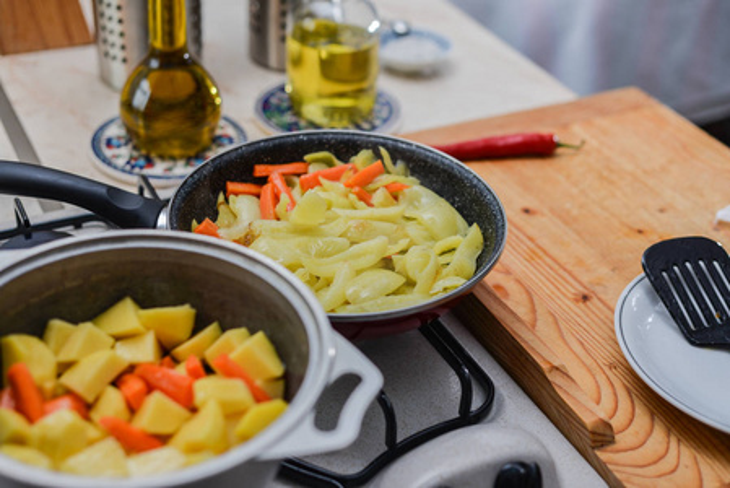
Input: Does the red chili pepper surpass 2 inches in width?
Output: No
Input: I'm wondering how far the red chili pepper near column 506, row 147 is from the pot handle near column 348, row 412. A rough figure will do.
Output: Roughly 21 inches in a straight line.
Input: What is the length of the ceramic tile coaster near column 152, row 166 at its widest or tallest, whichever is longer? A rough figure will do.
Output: Roughly 6 inches at its longest.
